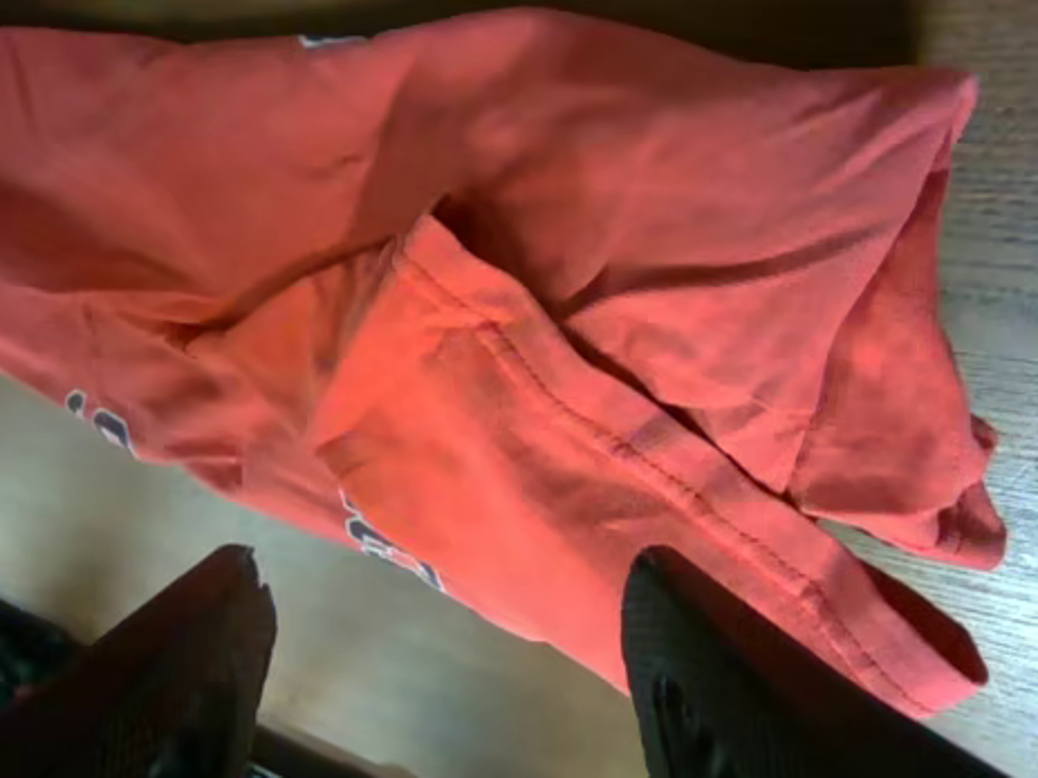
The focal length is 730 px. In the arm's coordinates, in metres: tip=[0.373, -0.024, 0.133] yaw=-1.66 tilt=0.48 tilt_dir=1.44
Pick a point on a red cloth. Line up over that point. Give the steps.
Red cloth: at (474, 276)
Going straight down, the gripper lands at: (627, 414)
Offset right in the picture ≈ -0.038 m
Offset up in the picture ≈ 0.029 m
Picture right, in the arm's axes = (cos(yaw), sin(yaw)) = (cos(-1.66), sin(-1.66)) = (-0.089, -0.996)
Picture up, in the arm's axes = (-sin(yaw), cos(yaw)) = (0.996, -0.089)
Move = offset right · picture right + offset up · picture up = -0.038 · (-0.089, -0.996) + 0.029 · (0.996, -0.089) = (0.032, 0.035) m
Target = tip + move = (0.373, -0.024) + (0.032, 0.035) = (0.405, 0.011) m
Distance to move = √(0.032² + 0.035²) = 0.047 m
Lined up before moving (within 0.02 m)? 0.047 ≥ 0.02, so no
